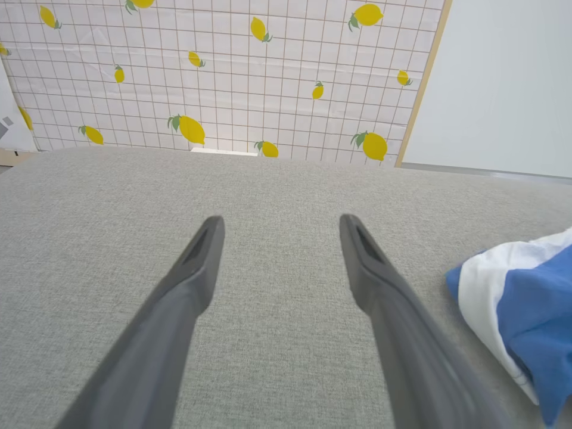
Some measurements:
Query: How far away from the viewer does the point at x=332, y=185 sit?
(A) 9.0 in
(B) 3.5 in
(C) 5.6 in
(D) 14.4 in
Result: D
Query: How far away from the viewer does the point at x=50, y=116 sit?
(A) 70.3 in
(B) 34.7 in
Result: B
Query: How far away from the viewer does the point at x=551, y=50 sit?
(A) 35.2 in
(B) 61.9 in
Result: A
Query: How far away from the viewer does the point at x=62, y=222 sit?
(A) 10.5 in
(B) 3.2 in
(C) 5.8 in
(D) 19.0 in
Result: A
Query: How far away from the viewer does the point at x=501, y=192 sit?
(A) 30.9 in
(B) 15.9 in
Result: B
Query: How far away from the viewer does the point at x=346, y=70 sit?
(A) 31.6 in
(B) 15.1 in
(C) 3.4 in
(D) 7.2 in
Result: A
